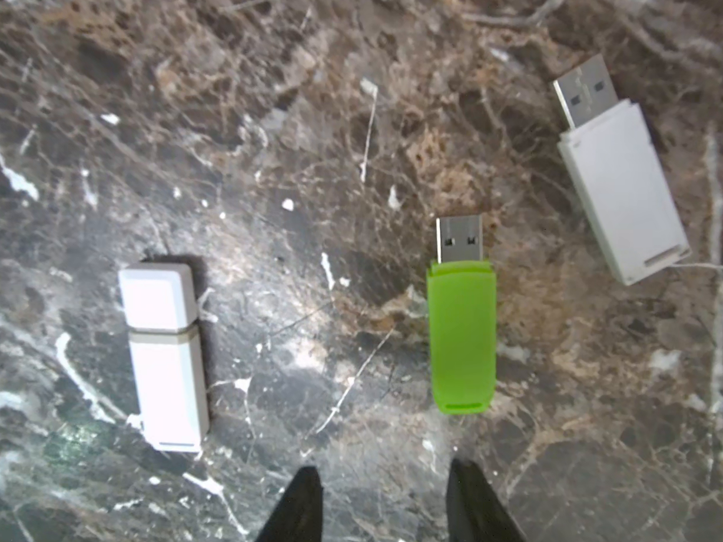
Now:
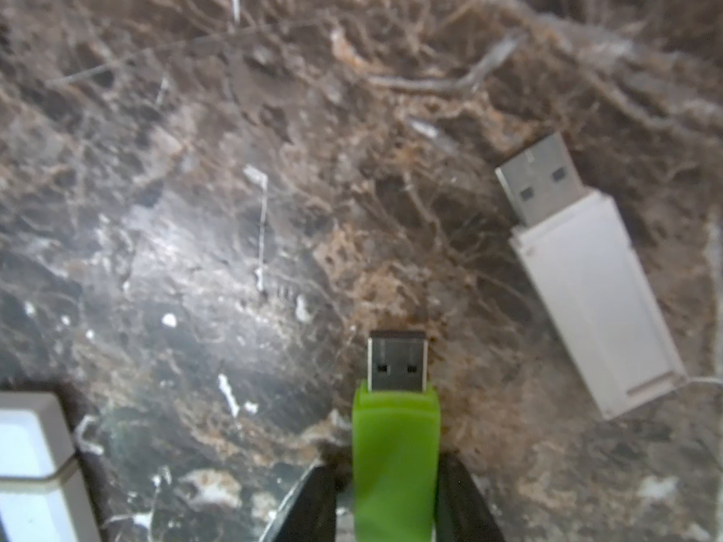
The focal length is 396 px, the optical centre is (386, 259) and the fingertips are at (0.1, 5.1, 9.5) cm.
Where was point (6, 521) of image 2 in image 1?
[137, 372]
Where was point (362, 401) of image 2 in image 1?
[434, 270]
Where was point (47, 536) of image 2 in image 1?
[176, 382]
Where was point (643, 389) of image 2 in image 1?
[657, 260]
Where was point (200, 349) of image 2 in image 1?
[310, 230]
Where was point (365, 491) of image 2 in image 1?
[437, 344]
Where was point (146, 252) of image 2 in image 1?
[277, 147]
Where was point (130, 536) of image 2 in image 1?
[229, 400]
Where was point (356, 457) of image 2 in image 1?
[430, 317]
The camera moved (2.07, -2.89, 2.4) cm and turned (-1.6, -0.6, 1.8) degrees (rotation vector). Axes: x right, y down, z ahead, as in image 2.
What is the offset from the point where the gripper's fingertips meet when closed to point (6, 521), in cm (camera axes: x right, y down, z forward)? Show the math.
Same point in image 1: (137, 372)
Lens distortion: small
With the camera's turn undone = (137, 372) rotated by (1.6, 0.6, -1.8) degrees = (148, 367)
Disparity in y = 367 - 521 = -154 px
Pixels from centre = 367 - 259 = 108 px
Depth = (focal length * move down - pixels from centre * move ahead) / disparity = (396 * (-2.89) - 108 * 2.4) / (-154) = (-1144.44 - 259.2) / (-154) = -1403.64 / (-154) = 9.1 cm
Right of the camera: about -8.8 cm
Down from the camera: about 5.6 cm
Offset = (right, down, depth) - fingertips = (-8.8, 5.6, 9.1) - (0.1, 5.1, 9.5) = (-8.9, 0.5, -0.4) cm
Between the fingers? no
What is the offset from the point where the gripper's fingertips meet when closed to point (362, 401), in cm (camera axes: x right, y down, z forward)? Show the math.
Same point in image 1: (434, 270)
Lens distortion: small
With the camera's turn undone = (434, 270) rotated by (1.6, 0.6, -1.8) degrees = (438, 257)
Disparity in y = 257 - 401 = -144 px
Pixels from centre = 257 - 259 = -2 px
Depth = (focal length * move down - pixels from centre * move ahead) / disparity = (396 * (-2.89) - (-2) * 2.4) / (-144) = (-1144.44 - (-4.8)) / (-144) = -1139.64 / (-144) = 7.9 cm
Right of the camera: about -0.5 cm
Down from the camera: about 2.6 cm
Offset = (right, down, depth) - fingertips = (-0.5, 2.6, 7.9) - (0.1, 5.1, 9.5) = (-0.6, -2.5, -1.6) cm
Between the fingers? no
